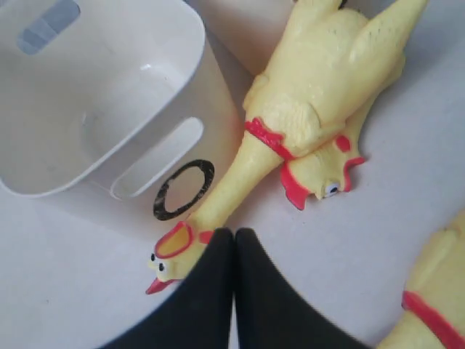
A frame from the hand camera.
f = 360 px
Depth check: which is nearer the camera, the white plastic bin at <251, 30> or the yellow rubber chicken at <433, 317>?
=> I'd say the yellow rubber chicken.
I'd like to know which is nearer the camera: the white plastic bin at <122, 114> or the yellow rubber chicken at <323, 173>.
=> The yellow rubber chicken is closer to the camera.
